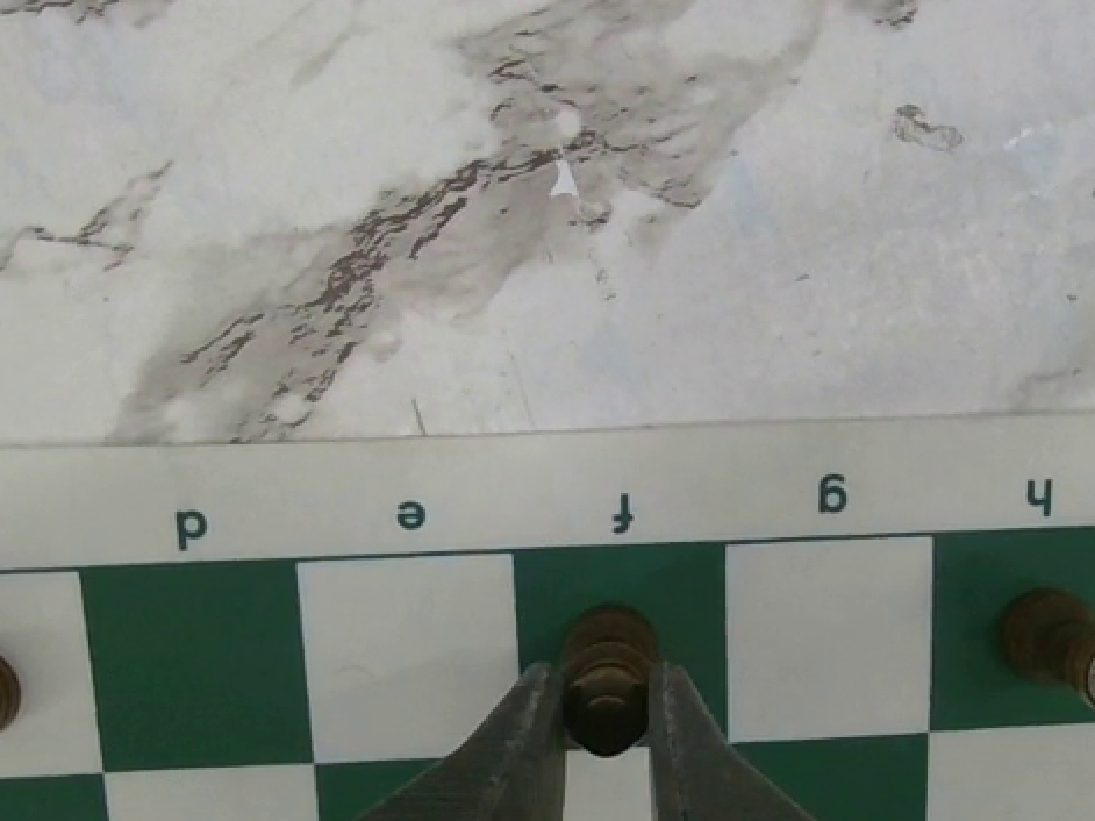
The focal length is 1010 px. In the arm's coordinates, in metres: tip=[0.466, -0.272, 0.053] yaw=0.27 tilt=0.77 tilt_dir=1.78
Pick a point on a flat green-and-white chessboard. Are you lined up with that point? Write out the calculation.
Flat green-and-white chessboard: pixel (405, 517)
Where the gripper would land if it went straight down: (607, 685)
Gap right in the image ≈ -0.034 m
Gap up in the image ≈ 0.023 m
Image right, in the arm's axes = (cos(yaw), sin(yaw)) = (cos(0.27), sin(0.27)) = (0.964, 0.267)
Image up, in the arm's axes = (-sin(yaw), cos(yaw)) = (-0.267, 0.964)
Move = gap right × image right + gap up × image up = -0.034 × (0.964, 0.267) + 0.023 × (-0.267, 0.964) = (-0.039, 0.013) m
Target = tip + move = (0.466, -0.272) + (-0.039, 0.013) = (0.427, -0.259) m
Length of the move = √((-0.039)² + 0.013²) = 0.041 m
Lined up (within 0.02 m)? 0.041 ≥ 0.02, so no
